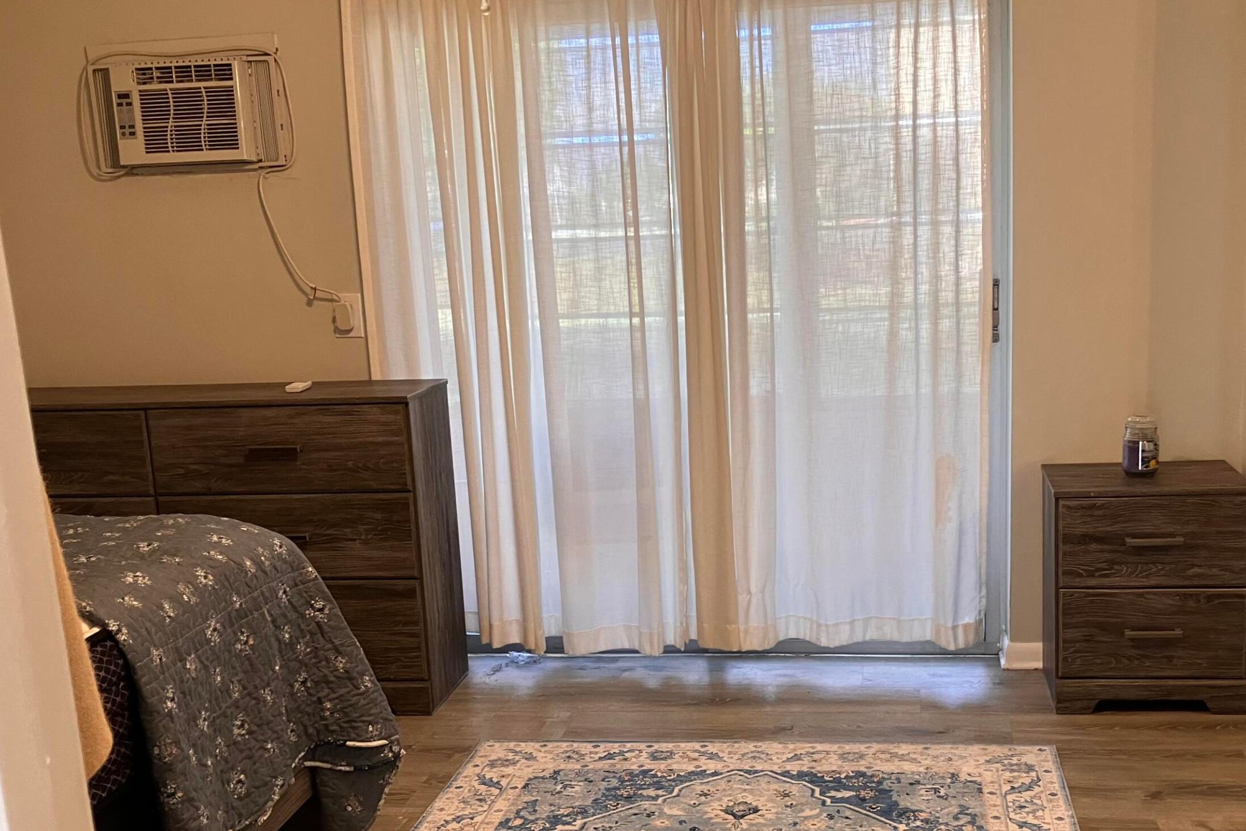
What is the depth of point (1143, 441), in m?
3.803
